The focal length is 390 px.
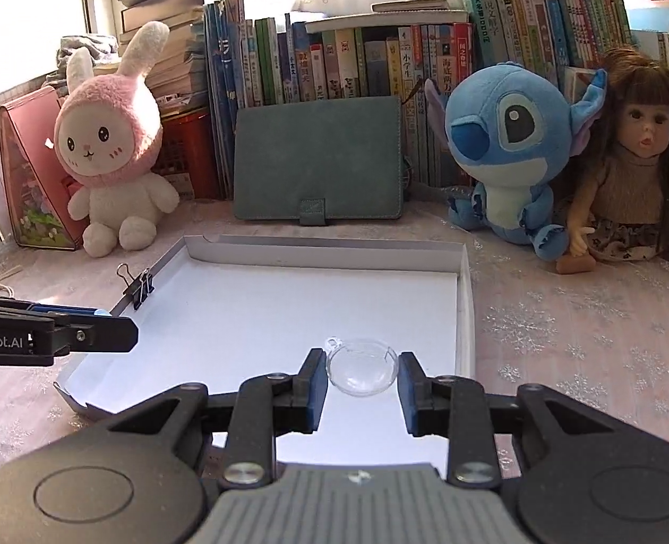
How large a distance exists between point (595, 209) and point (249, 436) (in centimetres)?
42.1

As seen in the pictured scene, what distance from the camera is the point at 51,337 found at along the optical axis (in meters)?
0.124

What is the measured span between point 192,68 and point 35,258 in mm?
385

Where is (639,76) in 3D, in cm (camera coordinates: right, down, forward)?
(28.3, -18.4, 25.5)

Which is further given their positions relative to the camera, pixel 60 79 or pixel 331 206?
pixel 60 79

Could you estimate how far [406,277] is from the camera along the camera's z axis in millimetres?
363

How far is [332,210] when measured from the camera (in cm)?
46.7

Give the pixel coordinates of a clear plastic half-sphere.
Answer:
[362,365]

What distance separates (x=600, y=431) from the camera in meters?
0.063

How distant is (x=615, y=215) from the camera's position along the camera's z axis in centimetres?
34.3

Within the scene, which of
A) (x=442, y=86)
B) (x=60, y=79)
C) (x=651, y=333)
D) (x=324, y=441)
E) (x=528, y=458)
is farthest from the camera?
(x=60, y=79)

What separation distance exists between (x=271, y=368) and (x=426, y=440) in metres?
0.127

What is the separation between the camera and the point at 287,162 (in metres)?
0.474

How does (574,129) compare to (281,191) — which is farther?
(281,191)

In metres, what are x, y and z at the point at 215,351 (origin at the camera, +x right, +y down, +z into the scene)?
(-0.098, 0.065, 0.312)

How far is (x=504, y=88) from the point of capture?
0.308m

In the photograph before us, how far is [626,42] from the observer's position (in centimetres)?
34.8

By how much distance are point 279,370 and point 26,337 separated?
19.5cm
